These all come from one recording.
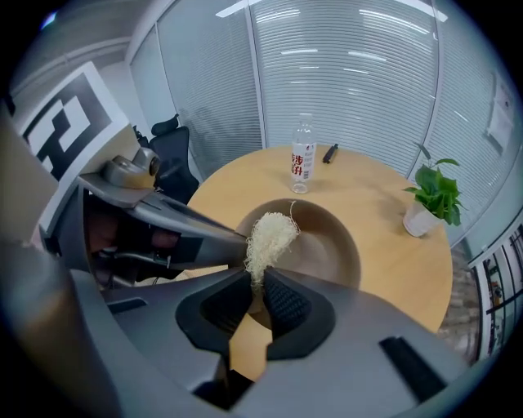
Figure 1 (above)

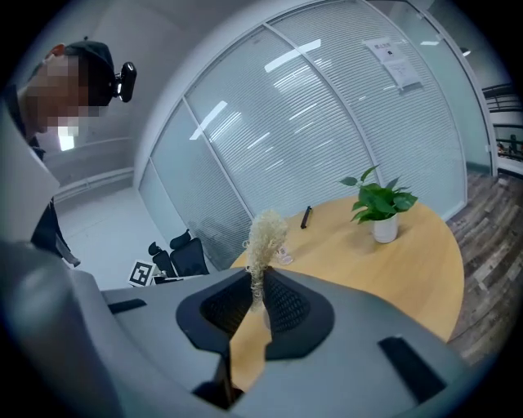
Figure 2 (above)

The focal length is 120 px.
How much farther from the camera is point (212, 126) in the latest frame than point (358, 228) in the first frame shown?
73.9 cm
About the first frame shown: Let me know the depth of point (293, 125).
72.4 cm
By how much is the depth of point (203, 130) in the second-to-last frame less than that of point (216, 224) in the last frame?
28.3 cm
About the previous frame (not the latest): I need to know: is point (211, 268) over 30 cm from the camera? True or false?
false
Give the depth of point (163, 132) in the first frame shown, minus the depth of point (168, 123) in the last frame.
-28.9 cm
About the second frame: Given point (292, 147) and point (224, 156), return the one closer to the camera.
point (292, 147)
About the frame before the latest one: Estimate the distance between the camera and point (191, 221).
7.6 cm
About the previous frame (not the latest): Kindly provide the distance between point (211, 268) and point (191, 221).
21.4 cm
